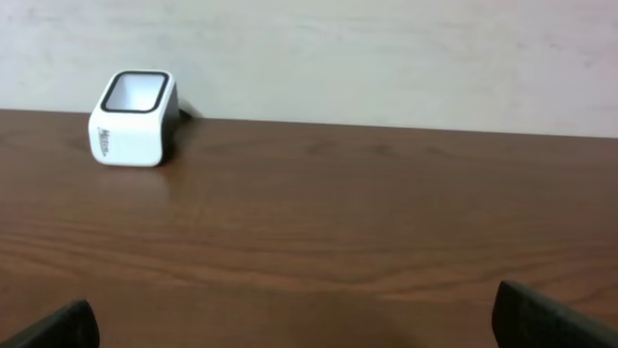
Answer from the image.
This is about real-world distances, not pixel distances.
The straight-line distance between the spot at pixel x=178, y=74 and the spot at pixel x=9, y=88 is 0.264 meters.
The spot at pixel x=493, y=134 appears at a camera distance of 0.604 meters.
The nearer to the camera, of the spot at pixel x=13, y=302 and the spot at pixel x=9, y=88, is the spot at pixel x=13, y=302.
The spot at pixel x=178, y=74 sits 0.556 meters from the camera.
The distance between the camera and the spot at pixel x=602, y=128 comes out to 0.606 meters.
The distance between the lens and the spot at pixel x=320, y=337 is 0.279 meters.
